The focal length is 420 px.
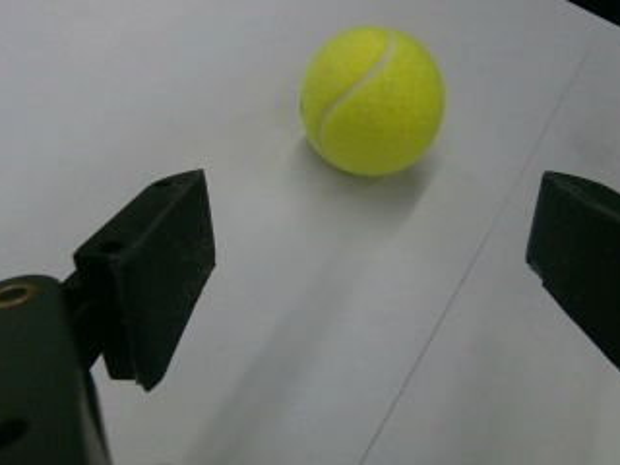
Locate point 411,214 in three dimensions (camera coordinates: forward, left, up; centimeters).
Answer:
(20.8, -5.1, 0.9)

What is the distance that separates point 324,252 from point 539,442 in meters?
0.12

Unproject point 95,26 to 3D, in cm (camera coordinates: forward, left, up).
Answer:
(25.3, 12.3, 11.9)

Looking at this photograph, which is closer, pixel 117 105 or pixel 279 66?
pixel 117 105

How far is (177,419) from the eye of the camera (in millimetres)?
150

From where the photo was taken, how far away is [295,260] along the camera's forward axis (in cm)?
18.7

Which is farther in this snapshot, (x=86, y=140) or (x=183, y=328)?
(x=86, y=140)

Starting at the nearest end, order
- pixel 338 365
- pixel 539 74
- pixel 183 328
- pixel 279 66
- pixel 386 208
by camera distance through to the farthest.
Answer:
pixel 183 328, pixel 338 365, pixel 386 208, pixel 279 66, pixel 539 74

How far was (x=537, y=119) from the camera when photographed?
0.26 meters

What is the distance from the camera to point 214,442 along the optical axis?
14.7 centimetres

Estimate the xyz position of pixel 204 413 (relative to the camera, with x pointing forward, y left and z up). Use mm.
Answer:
(151, 37, -64)

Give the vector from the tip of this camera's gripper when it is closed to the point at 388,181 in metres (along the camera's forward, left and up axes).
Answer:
(0.111, -0.027, 0.022)

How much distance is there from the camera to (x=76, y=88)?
22.6 centimetres

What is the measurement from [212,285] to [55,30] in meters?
0.18

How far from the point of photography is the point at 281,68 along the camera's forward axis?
0.25 m

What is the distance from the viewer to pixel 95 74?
233mm

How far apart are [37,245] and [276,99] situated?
5.31 inches

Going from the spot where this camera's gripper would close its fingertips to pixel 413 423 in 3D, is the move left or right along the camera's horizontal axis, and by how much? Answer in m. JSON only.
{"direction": "right", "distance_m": 0.026}

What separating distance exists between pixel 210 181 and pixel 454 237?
0.400 feet

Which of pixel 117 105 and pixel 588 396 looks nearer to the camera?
pixel 588 396

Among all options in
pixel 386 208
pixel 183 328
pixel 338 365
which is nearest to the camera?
pixel 183 328

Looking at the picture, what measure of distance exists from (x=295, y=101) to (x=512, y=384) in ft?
0.59

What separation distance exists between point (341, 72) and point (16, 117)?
0.520 feet

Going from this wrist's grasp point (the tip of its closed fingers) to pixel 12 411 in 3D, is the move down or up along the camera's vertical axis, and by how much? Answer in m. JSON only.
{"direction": "down", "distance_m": 0.025}

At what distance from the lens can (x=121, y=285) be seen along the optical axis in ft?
0.24

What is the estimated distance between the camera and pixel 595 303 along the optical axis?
0.259 ft

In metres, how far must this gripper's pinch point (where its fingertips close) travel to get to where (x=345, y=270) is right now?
0.08
